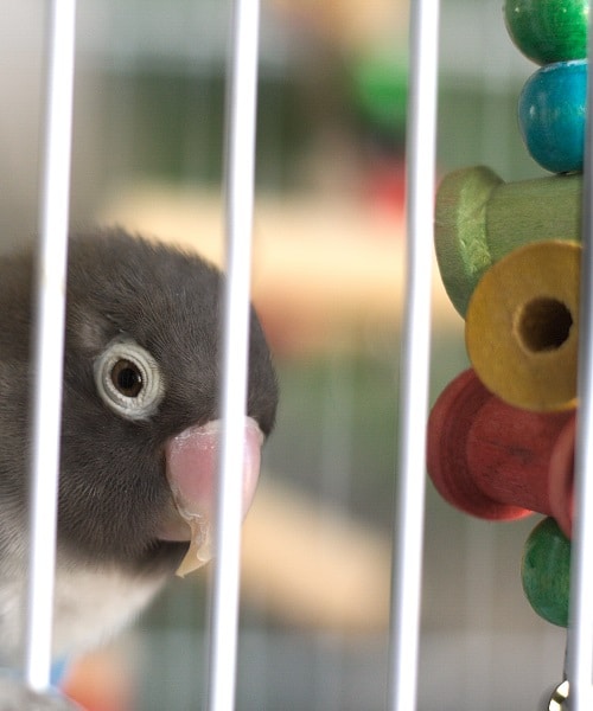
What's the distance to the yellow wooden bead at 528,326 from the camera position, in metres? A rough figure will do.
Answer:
The camera is 0.15 metres from the yellow wooden bead at 528,326.
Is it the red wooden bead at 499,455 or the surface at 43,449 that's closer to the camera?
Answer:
The surface at 43,449 is the nearer one.
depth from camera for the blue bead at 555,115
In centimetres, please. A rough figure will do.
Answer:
Estimated at 16 centimetres.
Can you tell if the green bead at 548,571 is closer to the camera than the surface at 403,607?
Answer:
no
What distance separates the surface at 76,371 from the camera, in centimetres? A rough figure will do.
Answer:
The depth is 22 centimetres.
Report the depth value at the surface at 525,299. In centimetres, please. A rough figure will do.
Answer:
It's about 15 centimetres away.
